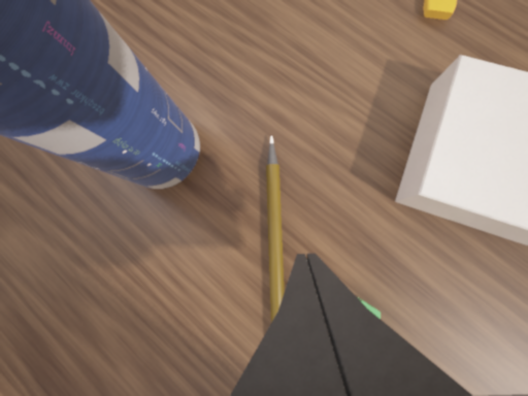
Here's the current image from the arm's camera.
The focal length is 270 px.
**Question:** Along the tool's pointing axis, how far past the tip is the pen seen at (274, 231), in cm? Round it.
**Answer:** 4 cm

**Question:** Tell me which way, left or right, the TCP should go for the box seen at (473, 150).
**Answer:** Right

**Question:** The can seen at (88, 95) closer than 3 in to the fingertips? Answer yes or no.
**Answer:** No

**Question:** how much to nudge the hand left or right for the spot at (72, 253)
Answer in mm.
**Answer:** Left by 143 mm

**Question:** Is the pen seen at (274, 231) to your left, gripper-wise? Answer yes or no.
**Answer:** Yes

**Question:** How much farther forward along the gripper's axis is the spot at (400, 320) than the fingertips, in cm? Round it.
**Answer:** 2 cm

